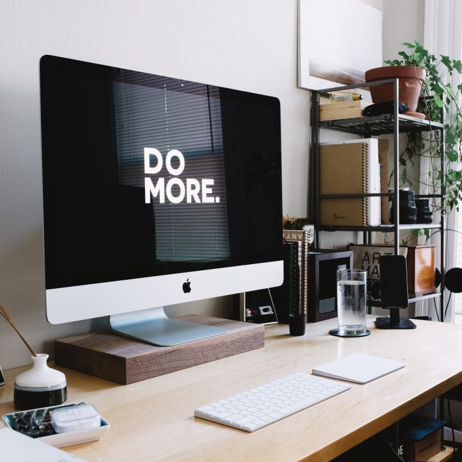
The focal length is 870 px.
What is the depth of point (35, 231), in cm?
166.3
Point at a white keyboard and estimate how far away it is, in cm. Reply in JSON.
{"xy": [271, 401], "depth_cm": 140.3}
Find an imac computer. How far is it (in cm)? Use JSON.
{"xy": [156, 197], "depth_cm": 162.5}
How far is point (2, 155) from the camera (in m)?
1.605
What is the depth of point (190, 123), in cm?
170.1
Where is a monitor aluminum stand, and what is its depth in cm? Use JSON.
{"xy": [161, 328], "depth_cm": 169.1}
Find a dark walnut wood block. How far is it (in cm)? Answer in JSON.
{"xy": [154, 358], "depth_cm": 154.3}
